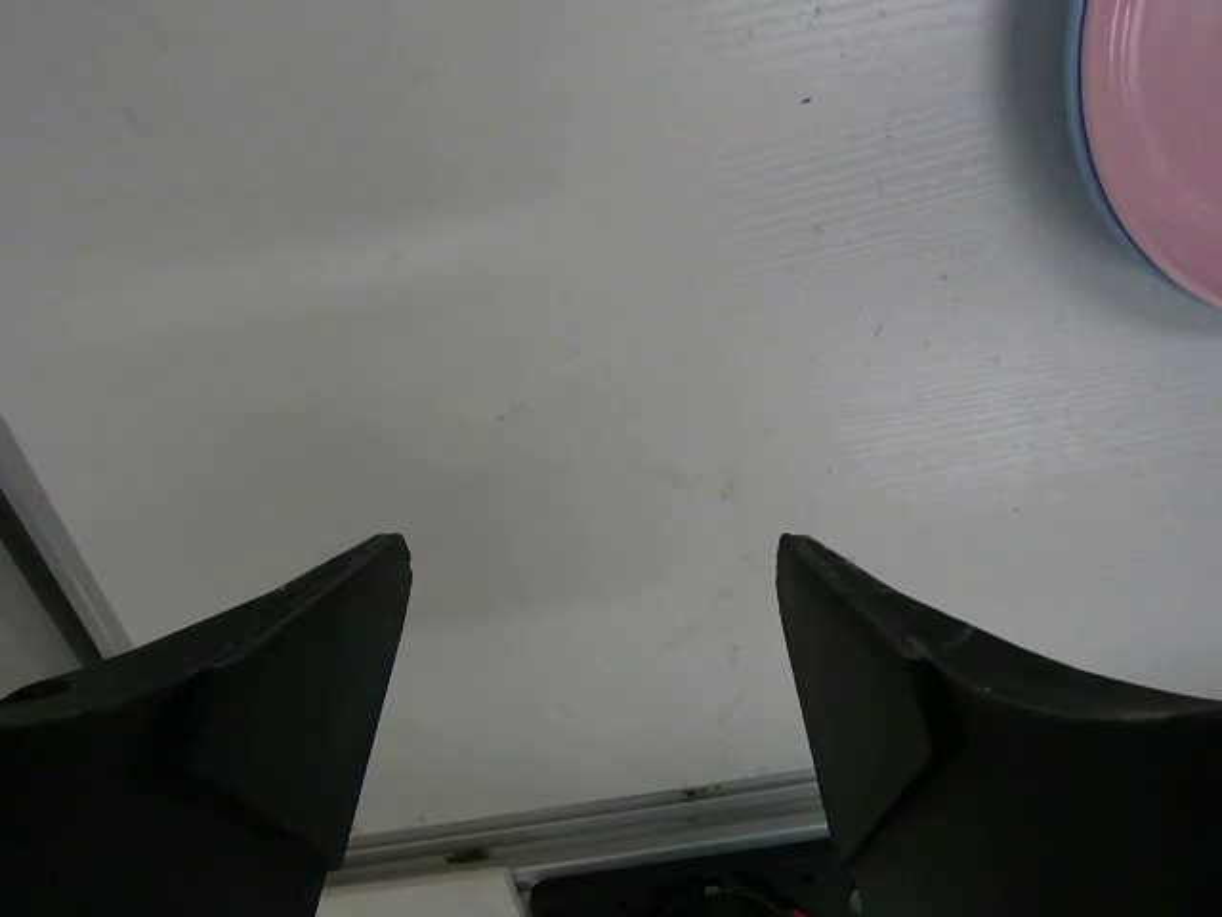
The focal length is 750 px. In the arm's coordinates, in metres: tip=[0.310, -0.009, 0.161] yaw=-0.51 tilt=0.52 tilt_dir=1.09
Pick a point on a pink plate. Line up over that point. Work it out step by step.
Pink plate: pixel (1152, 52)
Where the gripper would land: (608, 374)
Gap right in the image ≈ 0.172 m
Gap up in the image ≈ 0.106 m
Image right, in the arm's axes = (cos(yaw), sin(yaw)) = (cos(-0.51), sin(-0.51)) = (0.873, -0.488)
Image up, in the arm's axes = (-sin(yaw), cos(yaw)) = (0.488, 0.873)
Move = gap right * image right + gap up * image up = 0.172 * (0.873, -0.488) + 0.106 * (0.488, 0.873) = (0.202, 0.009) m
New position = tip + move = (0.310, -0.009) + (0.202, 0.009) = (0.512, 0.000) m
Distance to move = sqrt(0.202^2 + 0.009^2) = 0.202 m
Already lined up (within 0.02 m)? 0.202 >= 0.02, so no
